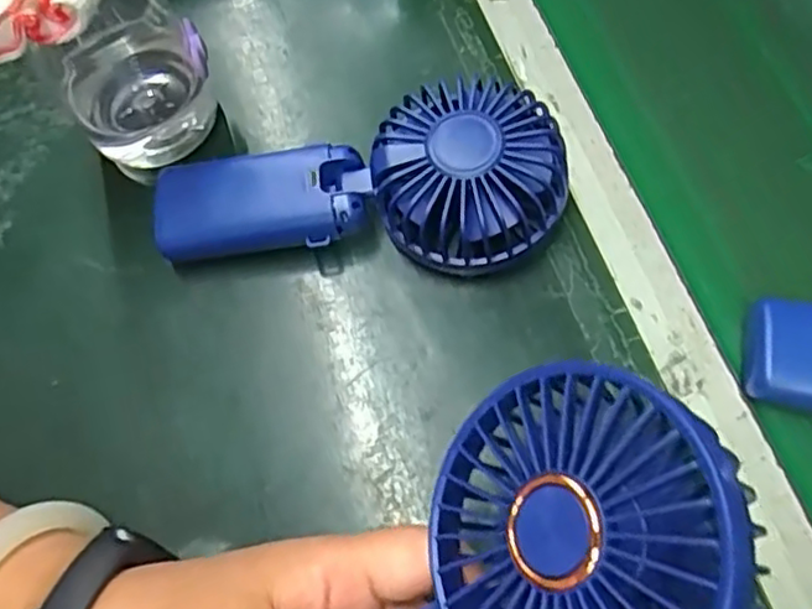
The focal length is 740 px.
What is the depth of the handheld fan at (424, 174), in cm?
33.5
